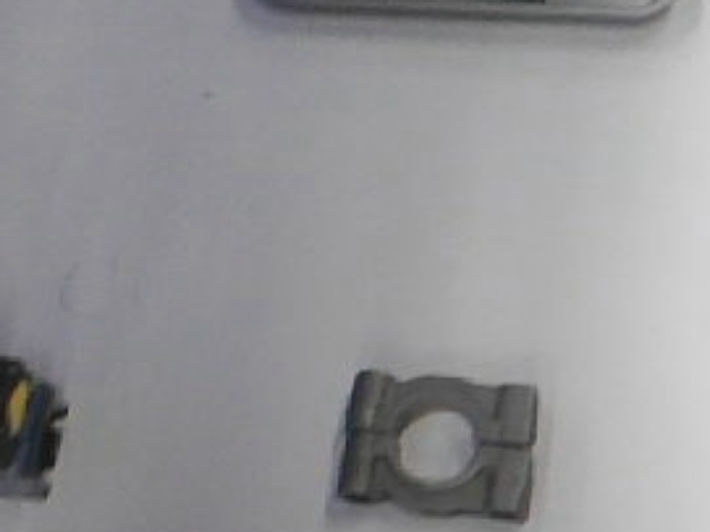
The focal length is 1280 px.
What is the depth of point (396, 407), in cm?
35.7
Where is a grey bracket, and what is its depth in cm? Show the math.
Pixel: (441, 449)
Edge pixels: (346, 436), (531, 455)
Apparent size = sqrt((531 - 346)^2 + (455 - 436)^2) = 186 px
Actual size: about 5.2 cm
Distance = focal length * actual size / apparent size = 1280 * 5.2 / 186 = 35.8 cm
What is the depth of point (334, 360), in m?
0.38
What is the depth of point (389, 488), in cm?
34.9
